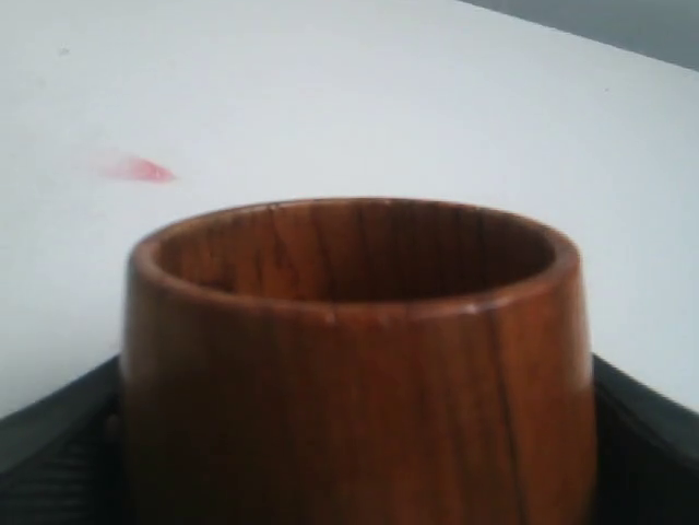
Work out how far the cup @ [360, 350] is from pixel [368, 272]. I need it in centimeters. 6.4
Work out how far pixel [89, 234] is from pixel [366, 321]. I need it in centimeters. 15.2
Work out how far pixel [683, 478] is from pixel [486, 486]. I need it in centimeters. 2.6
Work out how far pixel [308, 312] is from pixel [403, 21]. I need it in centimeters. 36.7
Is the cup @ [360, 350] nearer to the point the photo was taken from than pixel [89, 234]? yes
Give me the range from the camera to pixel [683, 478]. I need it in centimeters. 7.0
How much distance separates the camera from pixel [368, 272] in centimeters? 12.7
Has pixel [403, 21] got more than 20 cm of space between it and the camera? yes
